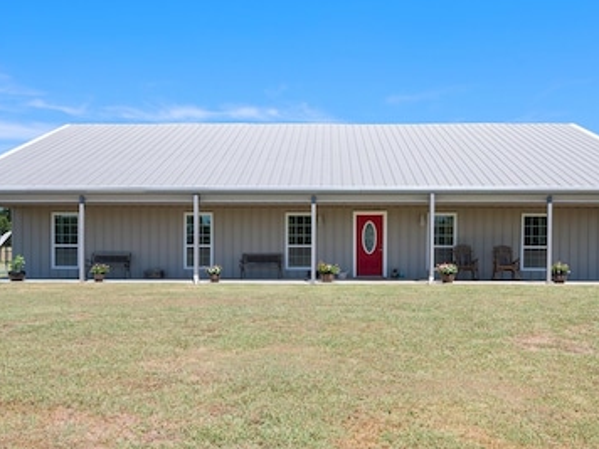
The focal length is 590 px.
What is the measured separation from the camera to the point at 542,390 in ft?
16.7

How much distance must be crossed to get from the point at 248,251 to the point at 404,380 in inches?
543

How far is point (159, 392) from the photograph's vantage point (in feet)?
17.4

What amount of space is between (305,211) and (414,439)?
1495 centimetres

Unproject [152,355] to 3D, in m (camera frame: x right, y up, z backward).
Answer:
(-1.66, -1.50, -6.88)

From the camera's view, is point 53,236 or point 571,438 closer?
point 571,438

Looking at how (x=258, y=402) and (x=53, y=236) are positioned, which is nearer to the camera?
(x=258, y=402)

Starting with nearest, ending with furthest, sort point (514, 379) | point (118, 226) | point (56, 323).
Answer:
point (514, 379) → point (56, 323) → point (118, 226)

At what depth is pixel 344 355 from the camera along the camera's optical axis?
6639mm

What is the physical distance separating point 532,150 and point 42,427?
737 inches

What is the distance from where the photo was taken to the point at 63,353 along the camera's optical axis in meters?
7.06

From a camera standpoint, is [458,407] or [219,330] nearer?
[458,407]

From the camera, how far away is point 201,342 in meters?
7.68

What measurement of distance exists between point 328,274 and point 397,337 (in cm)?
958

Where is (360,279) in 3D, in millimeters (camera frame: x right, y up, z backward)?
(1907, -1715, -18080)

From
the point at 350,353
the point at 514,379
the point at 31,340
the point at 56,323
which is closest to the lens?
the point at 514,379

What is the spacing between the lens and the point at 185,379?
5.76m

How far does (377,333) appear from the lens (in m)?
8.04

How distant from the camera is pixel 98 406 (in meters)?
4.94

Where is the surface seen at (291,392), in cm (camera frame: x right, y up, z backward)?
(-6, -148, -517)

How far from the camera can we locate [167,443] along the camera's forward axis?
406 cm

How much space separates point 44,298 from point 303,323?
7.04 meters

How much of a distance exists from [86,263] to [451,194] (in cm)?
1150
